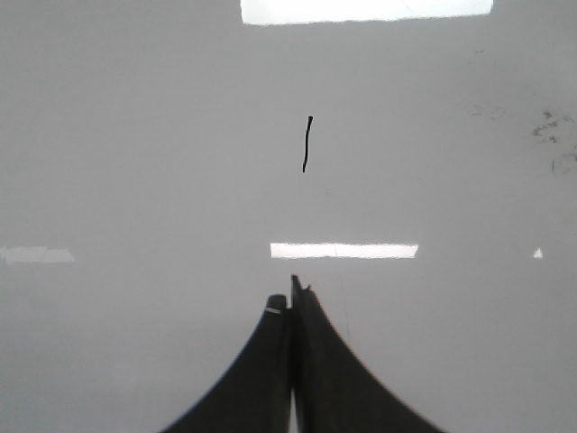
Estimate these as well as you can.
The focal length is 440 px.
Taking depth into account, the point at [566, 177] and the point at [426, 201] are 0.115 m apart.
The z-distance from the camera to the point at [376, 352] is 0.354 m.
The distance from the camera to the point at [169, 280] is 0.372 m.
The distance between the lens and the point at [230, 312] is 0.365 m.
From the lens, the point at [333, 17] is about 0.404 m away.
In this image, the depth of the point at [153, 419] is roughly 0.355 m.
